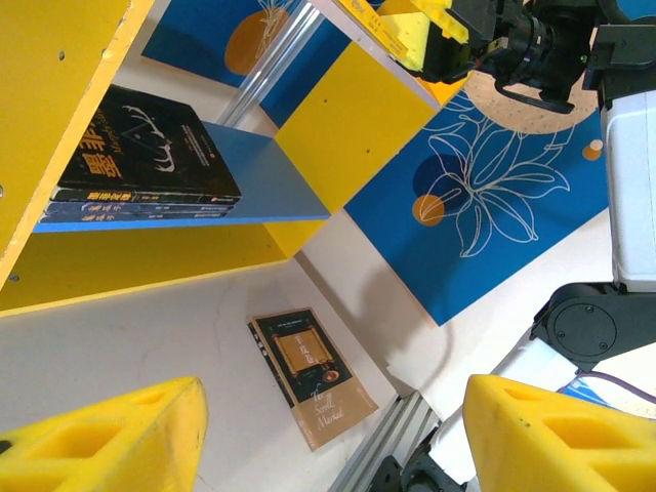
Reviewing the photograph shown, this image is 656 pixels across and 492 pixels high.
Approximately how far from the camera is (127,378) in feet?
1.422

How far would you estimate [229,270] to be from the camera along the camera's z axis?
2.152 feet

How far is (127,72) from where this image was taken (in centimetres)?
68.0

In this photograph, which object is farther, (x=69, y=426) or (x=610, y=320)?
(x=610, y=320)

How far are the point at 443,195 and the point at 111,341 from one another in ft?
1.949

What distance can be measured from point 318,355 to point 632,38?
0.549m

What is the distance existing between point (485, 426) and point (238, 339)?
21.09 inches

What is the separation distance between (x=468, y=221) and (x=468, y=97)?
0.224 meters

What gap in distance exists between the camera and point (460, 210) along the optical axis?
2.467 feet

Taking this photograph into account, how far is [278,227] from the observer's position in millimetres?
805

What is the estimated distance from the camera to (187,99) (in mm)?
820

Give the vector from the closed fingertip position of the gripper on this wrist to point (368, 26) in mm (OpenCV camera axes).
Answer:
(33, -225, 253)

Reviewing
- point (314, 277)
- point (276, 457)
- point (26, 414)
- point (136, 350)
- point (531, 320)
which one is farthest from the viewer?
point (314, 277)

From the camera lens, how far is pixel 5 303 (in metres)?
0.389

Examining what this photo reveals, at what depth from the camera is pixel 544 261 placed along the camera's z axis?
69.8cm

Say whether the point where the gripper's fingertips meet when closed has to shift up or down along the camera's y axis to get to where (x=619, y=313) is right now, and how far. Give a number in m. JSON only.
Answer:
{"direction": "down", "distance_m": 0.027}

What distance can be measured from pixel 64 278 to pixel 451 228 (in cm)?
62.0

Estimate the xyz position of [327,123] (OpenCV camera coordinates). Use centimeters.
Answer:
(-0.2, -22.1, 73.0)

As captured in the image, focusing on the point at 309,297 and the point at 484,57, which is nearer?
the point at 484,57

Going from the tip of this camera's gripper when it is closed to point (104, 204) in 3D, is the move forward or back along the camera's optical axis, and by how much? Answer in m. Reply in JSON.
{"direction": "forward", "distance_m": 0.251}

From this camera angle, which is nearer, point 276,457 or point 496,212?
point 276,457

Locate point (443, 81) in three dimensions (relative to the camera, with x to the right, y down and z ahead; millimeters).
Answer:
(121, -172, 422)

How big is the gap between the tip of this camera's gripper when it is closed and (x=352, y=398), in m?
0.580

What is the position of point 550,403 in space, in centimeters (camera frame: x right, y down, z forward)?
(4.1, 2.9, 7.4)

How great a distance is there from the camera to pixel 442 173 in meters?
0.759

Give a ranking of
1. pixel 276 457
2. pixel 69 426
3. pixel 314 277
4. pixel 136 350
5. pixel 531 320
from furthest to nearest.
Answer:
pixel 314 277, pixel 531 320, pixel 276 457, pixel 136 350, pixel 69 426

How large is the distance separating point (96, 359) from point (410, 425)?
1.781 ft
